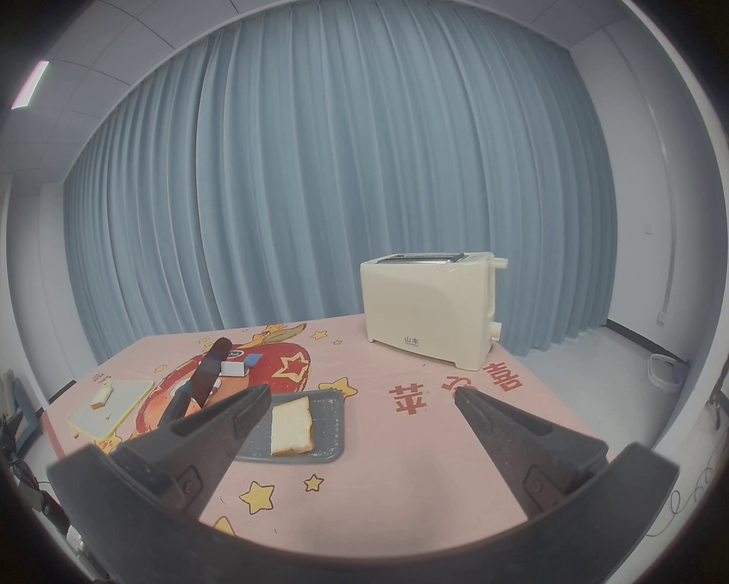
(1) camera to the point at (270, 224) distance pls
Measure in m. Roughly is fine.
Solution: 0.94 metres
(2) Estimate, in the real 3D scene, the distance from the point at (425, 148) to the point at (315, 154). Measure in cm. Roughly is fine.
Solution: 57 centimetres
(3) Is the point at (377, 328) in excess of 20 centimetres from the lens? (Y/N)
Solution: Y
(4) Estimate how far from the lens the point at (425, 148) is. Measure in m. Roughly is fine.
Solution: 0.87 metres
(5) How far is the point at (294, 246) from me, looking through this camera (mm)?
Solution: 986 millimetres
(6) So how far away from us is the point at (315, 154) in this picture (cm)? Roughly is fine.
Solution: 88 centimetres
